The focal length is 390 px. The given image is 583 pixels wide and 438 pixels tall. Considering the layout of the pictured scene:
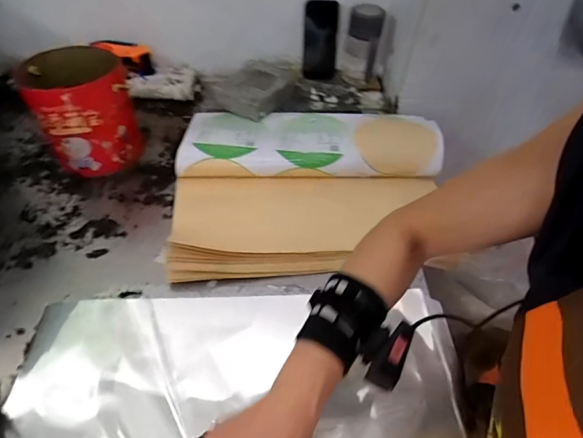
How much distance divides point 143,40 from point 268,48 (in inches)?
15.58

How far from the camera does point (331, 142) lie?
0.73 metres

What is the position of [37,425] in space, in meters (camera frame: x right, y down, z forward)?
(-0.290, 0.235, 0.441)

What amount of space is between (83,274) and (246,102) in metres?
0.43

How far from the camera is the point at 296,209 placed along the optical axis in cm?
69.4

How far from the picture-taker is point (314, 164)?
723 mm

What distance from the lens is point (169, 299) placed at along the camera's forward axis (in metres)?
0.56

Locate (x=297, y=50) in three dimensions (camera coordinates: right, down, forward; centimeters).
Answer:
(1.4, -40.1, 92.3)

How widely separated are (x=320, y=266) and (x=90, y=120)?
18.35 inches

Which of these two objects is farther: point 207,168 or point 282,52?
point 282,52

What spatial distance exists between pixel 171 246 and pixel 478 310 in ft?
2.45

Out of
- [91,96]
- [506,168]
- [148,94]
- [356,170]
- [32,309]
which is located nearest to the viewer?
[506,168]

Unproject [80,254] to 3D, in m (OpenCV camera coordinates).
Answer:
(-0.344, 0.058, 0.631)

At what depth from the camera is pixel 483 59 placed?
99.9cm

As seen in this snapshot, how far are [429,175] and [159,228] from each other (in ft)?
1.70

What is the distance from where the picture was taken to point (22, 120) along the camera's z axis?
2.799 ft

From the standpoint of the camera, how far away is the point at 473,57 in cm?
98.6

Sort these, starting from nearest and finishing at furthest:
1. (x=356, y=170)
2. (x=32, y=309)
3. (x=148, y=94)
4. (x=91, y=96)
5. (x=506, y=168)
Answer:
(x=506, y=168) < (x=32, y=309) < (x=91, y=96) < (x=356, y=170) < (x=148, y=94)

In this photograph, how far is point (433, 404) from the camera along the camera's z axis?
56.7 centimetres

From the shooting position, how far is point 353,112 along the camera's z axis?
0.85 metres

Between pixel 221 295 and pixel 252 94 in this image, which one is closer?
pixel 221 295

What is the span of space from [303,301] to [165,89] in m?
0.62

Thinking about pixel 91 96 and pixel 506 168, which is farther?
pixel 91 96
